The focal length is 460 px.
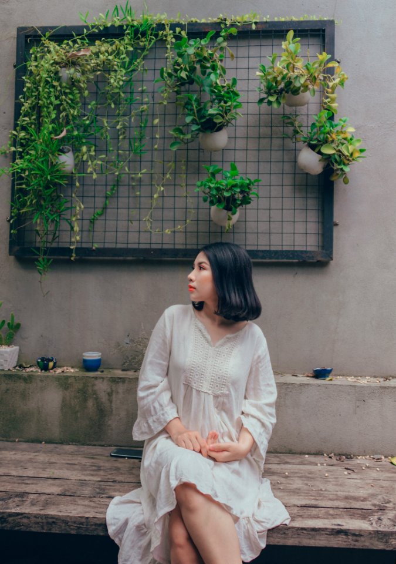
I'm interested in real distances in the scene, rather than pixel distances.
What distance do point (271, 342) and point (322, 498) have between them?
92 cm

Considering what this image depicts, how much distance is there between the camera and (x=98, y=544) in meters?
2.41

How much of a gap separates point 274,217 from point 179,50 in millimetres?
1052

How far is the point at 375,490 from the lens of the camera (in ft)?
6.75

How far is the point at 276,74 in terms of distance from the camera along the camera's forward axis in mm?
2484

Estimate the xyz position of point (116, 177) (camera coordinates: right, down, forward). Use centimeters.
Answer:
(-49, -63, 279)

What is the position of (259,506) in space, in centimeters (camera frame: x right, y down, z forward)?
(24, 90, 185)

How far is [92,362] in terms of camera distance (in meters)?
2.64

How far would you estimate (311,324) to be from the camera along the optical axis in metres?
2.69

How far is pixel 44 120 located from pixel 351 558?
9.51 feet

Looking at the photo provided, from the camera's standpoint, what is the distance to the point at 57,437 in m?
2.59

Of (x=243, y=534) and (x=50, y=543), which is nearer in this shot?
(x=243, y=534)

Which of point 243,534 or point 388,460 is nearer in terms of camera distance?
point 243,534

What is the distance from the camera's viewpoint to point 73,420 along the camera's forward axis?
8.46 ft

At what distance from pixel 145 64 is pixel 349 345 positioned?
2.03 m

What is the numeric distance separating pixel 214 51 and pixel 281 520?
229cm

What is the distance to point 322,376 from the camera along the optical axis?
257cm

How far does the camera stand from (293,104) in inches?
101

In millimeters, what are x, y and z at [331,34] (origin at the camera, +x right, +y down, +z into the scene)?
(755, -1392, 2617)

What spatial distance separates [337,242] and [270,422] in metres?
1.19

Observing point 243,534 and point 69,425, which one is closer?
point 243,534
